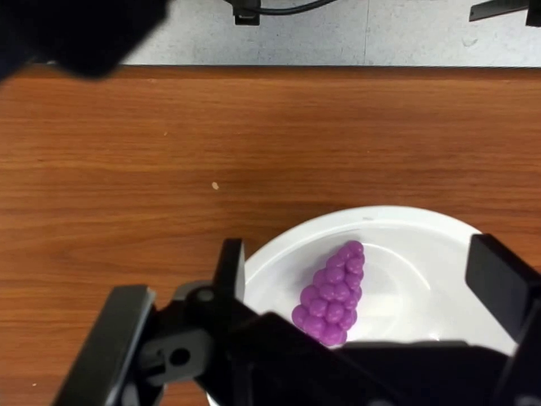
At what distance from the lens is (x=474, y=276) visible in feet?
0.503

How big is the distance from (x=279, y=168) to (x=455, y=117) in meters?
0.119

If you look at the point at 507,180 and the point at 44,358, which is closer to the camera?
the point at 507,180

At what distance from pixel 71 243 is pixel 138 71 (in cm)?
13.4

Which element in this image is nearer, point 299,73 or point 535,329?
point 535,329

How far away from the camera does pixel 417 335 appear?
0.306 m

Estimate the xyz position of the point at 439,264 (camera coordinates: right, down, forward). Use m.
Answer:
(0.112, 0.041, 0.269)

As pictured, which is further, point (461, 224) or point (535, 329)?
point (461, 224)

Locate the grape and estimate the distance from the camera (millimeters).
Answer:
[332, 296], 280 millimeters

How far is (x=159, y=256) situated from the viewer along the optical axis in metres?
0.307

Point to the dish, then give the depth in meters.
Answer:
[432, 281], 0.286 meters

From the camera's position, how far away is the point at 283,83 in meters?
0.258

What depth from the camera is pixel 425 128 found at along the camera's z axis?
10.50 inches

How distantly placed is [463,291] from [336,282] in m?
0.084

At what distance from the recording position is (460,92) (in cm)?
25.8

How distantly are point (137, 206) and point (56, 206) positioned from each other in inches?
2.20

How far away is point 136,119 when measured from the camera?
10.61 inches

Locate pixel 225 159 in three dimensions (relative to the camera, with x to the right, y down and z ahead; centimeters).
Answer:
(-3.0, -2.9, 27.8)

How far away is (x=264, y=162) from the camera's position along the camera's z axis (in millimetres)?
278
